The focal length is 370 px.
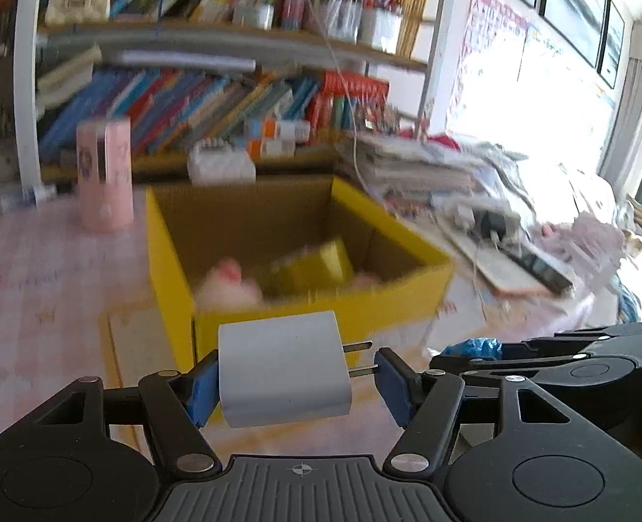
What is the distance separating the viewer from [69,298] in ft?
1.155

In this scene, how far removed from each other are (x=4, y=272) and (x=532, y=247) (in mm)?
941

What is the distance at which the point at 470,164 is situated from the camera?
777 mm

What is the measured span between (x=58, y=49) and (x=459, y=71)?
1.420 meters

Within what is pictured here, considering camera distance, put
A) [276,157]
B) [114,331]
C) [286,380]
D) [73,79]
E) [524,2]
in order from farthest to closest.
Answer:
[524,2], [276,157], [73,79], [114,331], [286,380]

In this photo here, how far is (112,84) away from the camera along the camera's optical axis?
0.597 metres

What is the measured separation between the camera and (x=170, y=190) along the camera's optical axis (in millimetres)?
366

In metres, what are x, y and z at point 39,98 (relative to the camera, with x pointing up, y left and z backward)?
(0.315, 0.531, -0.494)

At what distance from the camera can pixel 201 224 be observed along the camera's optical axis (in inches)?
16.04

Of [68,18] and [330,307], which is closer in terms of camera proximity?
[330,307]

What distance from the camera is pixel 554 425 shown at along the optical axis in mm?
63

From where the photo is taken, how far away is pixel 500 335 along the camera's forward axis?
0.440 metres

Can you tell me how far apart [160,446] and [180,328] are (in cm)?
20.6

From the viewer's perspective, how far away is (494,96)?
148.5 centimetres

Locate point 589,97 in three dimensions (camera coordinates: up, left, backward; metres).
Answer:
(1.225, -2.029, -1.988)

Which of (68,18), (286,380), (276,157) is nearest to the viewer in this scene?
(286,380)

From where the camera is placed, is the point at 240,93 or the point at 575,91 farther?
the point at 575,91

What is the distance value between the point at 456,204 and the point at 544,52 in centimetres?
162.7

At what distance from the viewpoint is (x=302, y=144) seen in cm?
87.8

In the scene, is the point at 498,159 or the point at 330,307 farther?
the point at 498,159

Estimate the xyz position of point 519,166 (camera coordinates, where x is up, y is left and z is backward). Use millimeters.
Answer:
(432, -911, -1460)

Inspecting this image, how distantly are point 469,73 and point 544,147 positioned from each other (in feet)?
3.058

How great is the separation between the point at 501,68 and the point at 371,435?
175.3 centimetres
